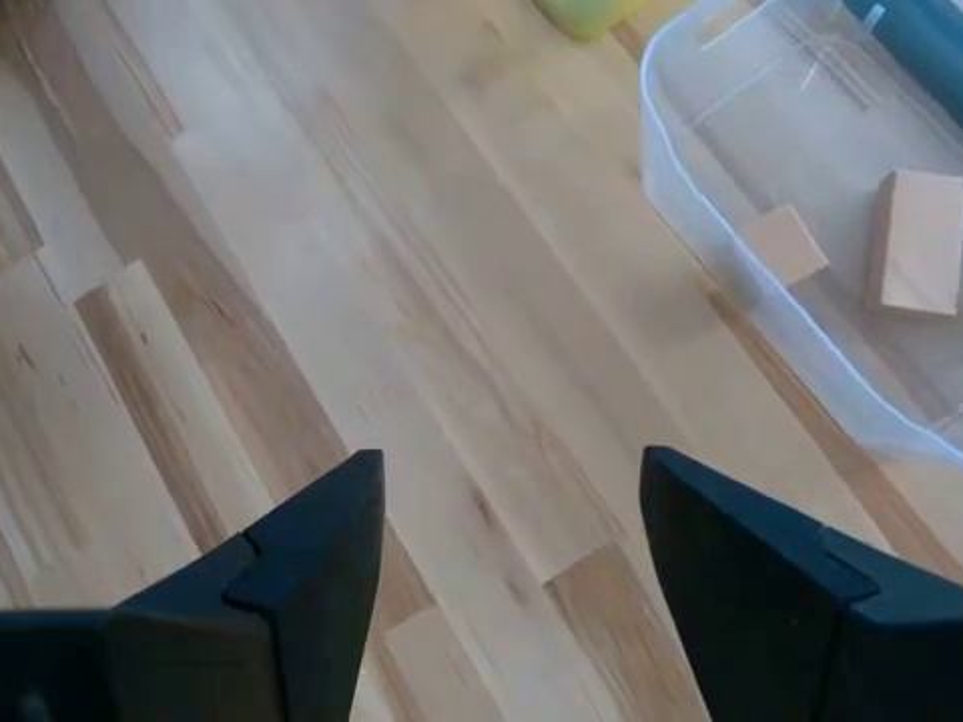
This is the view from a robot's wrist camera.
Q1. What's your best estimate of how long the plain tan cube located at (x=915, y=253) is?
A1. 2.5 inches

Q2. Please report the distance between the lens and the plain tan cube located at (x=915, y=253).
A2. 10.8 inches

